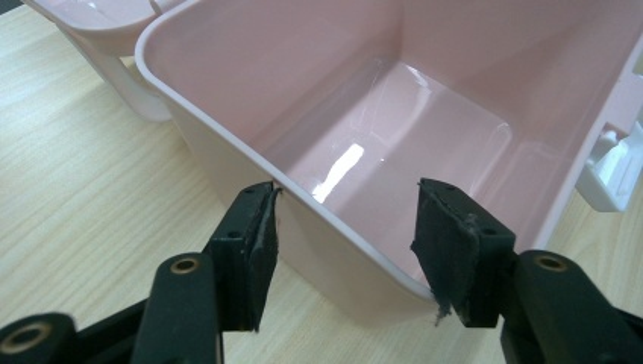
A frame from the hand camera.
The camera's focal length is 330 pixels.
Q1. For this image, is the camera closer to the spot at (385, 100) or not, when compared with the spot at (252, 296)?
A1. no

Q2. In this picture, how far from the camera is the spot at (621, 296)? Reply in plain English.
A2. Approximately 20.8 centimetres.

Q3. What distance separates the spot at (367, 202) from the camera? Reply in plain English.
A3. Roughly 23.3 centimetres.

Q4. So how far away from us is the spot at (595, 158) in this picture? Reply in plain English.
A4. The camera is 12.5 centimetres from the spot at (595, 158).

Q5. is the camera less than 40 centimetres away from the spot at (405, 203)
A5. yes

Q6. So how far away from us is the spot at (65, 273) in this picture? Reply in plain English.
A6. 20.5 centimetres, roughly.

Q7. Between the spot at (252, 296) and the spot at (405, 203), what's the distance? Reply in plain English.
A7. About 18.1 centimetres apart.

